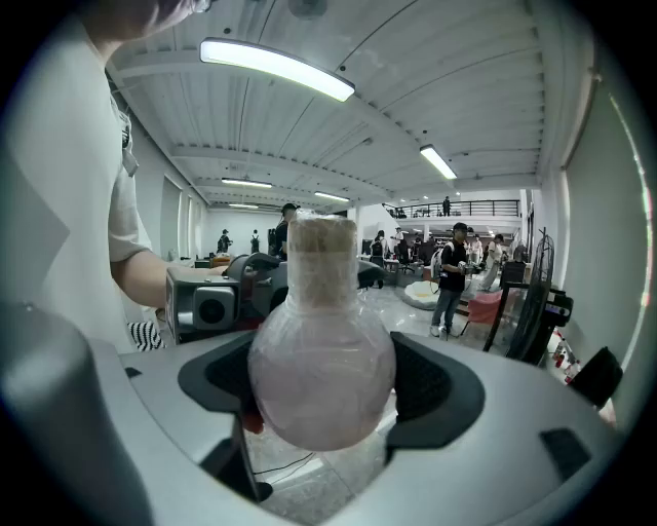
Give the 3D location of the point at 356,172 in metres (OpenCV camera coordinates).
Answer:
(0.673, -2.028, 3.321)

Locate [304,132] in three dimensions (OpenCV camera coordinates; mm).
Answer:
(-352, -1909, 1943)

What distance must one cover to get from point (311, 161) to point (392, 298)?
11.785ft

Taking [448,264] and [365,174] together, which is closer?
[448,264]

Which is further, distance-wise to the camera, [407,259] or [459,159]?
[407,259]

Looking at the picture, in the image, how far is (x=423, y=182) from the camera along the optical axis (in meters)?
3.357

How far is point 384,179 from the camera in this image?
3.560m

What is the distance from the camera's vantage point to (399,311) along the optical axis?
9.251 feet

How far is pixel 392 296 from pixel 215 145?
16.272ft

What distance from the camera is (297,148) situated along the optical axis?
2.413m

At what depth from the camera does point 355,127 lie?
5.873 ft

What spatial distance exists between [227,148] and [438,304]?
440.9 centimetres

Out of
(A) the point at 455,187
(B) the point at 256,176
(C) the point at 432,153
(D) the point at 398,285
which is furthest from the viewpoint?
(D) the point at 398,285

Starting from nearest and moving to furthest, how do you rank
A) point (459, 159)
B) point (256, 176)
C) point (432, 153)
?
point (432, 153) < point (459, 159) < point (256, 176)

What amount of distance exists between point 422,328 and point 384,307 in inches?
36.27

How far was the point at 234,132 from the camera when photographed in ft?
5.807

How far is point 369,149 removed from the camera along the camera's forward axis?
2334 millimetres

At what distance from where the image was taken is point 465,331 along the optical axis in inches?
74.52

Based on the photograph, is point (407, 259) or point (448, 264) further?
point (407, 259)

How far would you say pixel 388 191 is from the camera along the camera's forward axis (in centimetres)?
448.3

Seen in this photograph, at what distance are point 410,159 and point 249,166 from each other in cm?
344.5

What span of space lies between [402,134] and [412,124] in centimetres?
19.9

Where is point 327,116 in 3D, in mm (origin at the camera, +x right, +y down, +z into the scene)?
(2, -1841, 1593)
